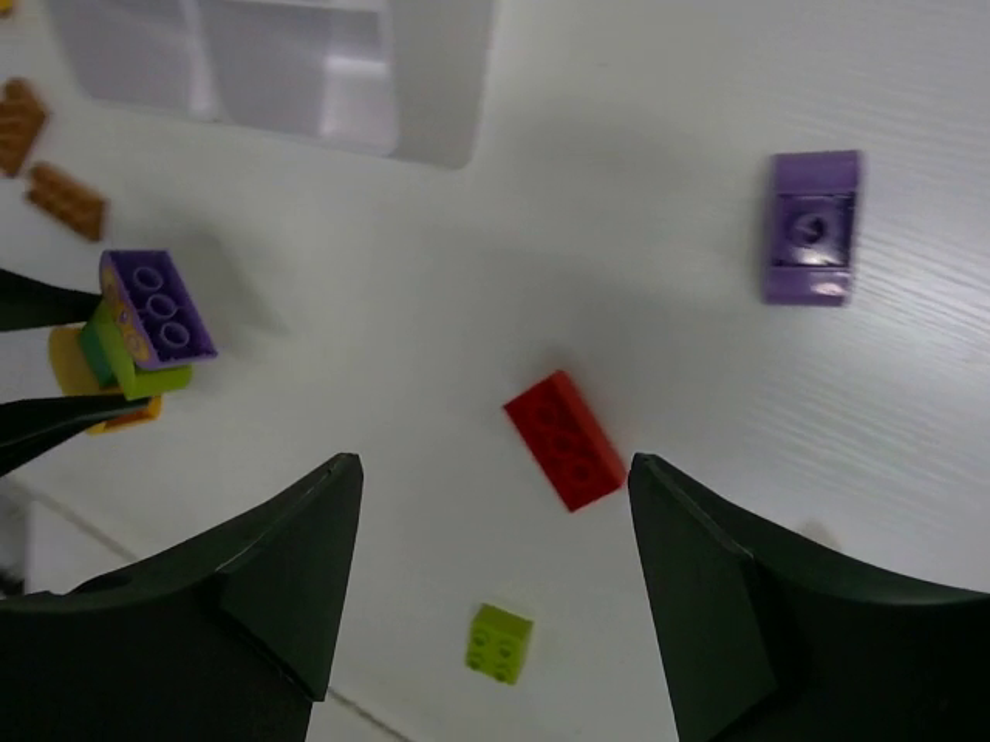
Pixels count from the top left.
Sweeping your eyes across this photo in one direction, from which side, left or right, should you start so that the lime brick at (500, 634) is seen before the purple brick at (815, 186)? left
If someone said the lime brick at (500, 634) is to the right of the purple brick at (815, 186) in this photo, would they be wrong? yes
